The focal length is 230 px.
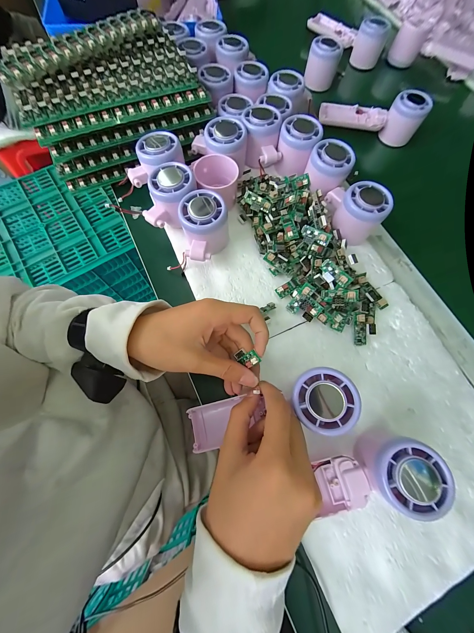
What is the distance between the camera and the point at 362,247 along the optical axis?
0.309 m

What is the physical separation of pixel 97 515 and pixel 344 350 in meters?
0.291

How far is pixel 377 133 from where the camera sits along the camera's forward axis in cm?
39.5

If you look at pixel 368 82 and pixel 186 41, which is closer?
pixel 186 41

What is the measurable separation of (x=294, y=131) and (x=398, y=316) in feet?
0.897

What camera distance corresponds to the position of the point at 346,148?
29.2 cm

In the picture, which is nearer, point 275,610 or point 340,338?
point 275,610

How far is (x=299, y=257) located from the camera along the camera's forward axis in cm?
28.4

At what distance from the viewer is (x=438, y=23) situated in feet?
1.569

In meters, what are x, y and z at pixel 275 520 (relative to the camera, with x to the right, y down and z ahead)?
(0.025, 0.134, 0.150)

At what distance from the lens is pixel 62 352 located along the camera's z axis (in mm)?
241

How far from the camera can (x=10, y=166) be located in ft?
2.518

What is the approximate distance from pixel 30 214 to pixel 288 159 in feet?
2.833

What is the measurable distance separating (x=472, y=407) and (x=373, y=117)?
453 millimetres

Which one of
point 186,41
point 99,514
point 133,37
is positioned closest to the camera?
point 99,514

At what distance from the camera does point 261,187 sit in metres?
0.299

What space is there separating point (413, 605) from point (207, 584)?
0.198 metres

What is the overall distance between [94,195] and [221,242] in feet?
2.290

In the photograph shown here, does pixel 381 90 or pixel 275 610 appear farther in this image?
pixel 381 90

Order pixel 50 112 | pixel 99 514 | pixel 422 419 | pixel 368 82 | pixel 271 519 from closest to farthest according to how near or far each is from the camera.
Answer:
pixel 271 519 → pixel 99 514 → pixel 422 419 → pixel 50 112 → pixel 368 82

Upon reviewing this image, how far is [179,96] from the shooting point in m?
0.300

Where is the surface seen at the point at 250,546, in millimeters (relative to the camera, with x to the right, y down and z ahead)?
(9, 151, 149)

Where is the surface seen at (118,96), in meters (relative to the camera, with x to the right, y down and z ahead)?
(-0.149, -0.277, 0.286)
